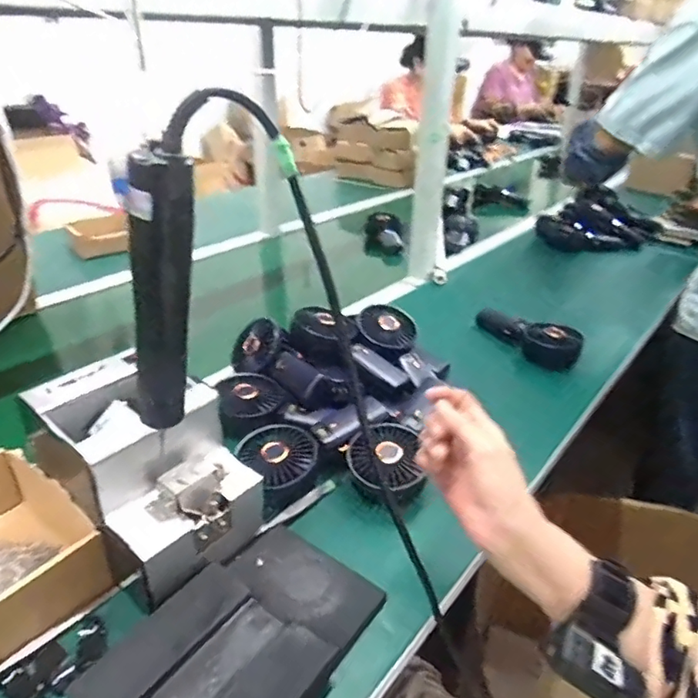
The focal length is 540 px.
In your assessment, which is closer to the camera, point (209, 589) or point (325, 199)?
point (209, 589)

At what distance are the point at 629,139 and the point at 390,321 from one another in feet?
1.68

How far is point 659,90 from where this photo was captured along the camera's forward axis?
2.758ft

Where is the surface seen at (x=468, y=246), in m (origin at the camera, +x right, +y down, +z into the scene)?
(0.255, -0.220, 1.165)

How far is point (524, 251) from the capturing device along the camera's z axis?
4.018 feet

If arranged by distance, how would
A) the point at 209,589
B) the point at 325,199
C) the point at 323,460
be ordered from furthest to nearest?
1. the point at 325,199
2. the point at 323,460
3. the point at 209,589

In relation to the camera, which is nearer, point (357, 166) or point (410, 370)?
point (410, 370)

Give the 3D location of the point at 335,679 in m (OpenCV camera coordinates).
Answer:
(-0.011, 0.260, 0.429)

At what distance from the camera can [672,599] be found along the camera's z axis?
1.302 feet

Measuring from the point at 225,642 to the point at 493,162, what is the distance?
70.91 inches

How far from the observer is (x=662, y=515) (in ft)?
3.05

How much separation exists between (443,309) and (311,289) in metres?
0.33

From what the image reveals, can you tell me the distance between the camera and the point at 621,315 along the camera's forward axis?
1.26 meters

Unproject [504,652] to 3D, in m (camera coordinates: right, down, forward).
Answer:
(0.313, 0.612, 1.096)

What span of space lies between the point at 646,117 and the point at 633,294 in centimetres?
41.4

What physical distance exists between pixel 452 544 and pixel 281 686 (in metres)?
0.24

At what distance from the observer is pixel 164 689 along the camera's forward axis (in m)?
0.40

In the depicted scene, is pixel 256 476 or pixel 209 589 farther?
pixel 256 476

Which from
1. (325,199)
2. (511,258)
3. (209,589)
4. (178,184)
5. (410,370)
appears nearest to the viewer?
(178,184)

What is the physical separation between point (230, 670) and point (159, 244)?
1.019ft

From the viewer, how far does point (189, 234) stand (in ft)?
1.14

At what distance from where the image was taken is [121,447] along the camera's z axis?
1.551 ft

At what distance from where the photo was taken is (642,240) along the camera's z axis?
118.6 cm
